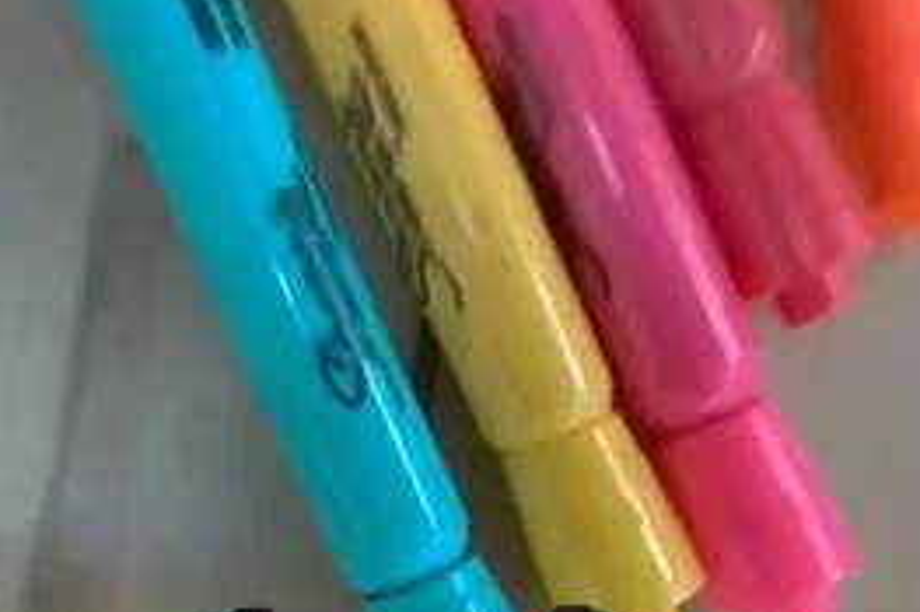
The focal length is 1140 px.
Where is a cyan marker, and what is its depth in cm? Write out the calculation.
Location: (302, 309)
Endpoints: (235, 346), (369, 287)
Apparent span = sqrt((369 - 235)**2 + (346 - 287)**2) = 146 px
Real span ~ 1.7 cm
Depth = focal length * real span / apparent span = 1140 * 1.7 / 146 = 13.3 cm
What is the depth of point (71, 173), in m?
0.142
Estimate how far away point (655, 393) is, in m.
0.133
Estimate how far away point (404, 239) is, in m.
0.133
